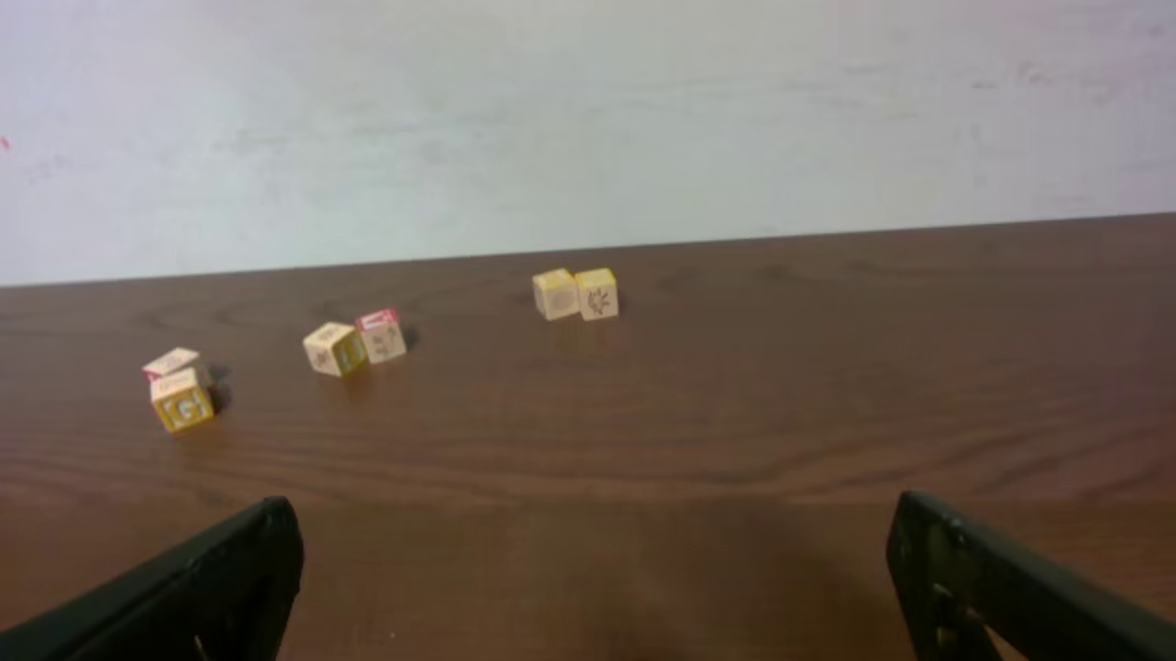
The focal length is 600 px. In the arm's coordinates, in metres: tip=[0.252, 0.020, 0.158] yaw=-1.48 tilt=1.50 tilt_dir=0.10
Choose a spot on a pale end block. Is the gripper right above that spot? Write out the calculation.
Pale end block: at (594, 281)
Going straight down, the gripper lands: below the picture
Gap right in the picture: about -0.009 m
Gap up in the picture: about 0.371 m
Picture right, in the arm's axes = (cos(yaw), sin(yaw)) = (cos(-1.48), sin(-1.48)) = (0.091, -0.996)
Picture up, in the arm's axes = (-sin(yaw), cos(yaw)) = (0.996, 0.091)
Move = gap right * picture right + gap up * picture up = -0.009 * (0.091, -0.996) + 0.371 * (0.996, 0.091) = (0.369, 0.043) m
Target = tip + move = (0.252, 0.020) + (0.369, 0.043) = (0.621, 0.063) m
Distance to move = sqrt(0.369^2 + 0.043^2) = 0.371 m
Lined up (within 0.02 m)? 0.371 >= 0.02, so no
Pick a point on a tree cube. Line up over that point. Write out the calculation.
Tree cube: at (333, 346)
Going straight down, the gripper lands: below the picture
Gap right in the picture: about -0.205 m
Gap up in the picture: about 0.313 m
Picture right, in the arm's axes = (cos(yaw), sin(yaw)) = (cos(-1.48), sin(-1.48)) = (0.091, -0.996)
Picture up, in the arm's axes = (-sin(yaw), cos(yaw)) = (0.996, 0.091)
Move = gap right * picture right + gap up * picture up = -0.205 * (0.091, -0.996) + 0.313 * (0.996, 0.091) = (0.293, 0.233) m
Target = tip + move = (0.252, 0.020) + (0.293, 0.233) = (0.545, 0.253) m
Distance to move = sqrt(0.293^2 + 0.233^2) = 0.374 m
Already lined up (within 0.02 m)? 0.374 >= 0.02, so no
